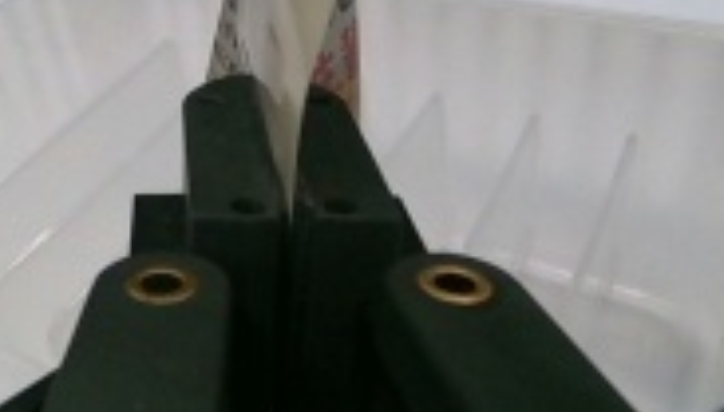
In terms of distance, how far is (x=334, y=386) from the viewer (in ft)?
0.283

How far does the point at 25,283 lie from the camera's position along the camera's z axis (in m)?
0.214

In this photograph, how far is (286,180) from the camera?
89 millimetres

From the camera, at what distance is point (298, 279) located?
0.083m

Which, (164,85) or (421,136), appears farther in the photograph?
(164,85)

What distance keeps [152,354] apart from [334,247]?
0.023m

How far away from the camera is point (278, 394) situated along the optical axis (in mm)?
88

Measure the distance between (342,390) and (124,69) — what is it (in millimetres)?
240

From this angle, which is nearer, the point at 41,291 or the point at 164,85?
the point at 41,291

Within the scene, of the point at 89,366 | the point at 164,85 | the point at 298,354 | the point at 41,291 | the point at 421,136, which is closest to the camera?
the point at 89,366

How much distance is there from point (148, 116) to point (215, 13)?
42mm

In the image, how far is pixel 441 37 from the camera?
25.4 cm

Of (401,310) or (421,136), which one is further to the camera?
(421,136)

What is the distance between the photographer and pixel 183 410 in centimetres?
5.8

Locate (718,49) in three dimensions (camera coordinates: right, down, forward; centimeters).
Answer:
(8.4, -3.9, 22.6)

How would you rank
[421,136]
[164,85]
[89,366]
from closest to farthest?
[89,366], [421,136], [164,85]

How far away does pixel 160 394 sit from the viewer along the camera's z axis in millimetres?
59

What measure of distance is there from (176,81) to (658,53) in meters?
0.148

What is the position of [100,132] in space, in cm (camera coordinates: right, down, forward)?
(-8.3, -2.3, 26.6)

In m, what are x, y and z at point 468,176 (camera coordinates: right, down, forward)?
(0.031, -0.009, 0.271)

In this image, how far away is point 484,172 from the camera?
26.8 centimetres

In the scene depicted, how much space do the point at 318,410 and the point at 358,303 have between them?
1.2cm
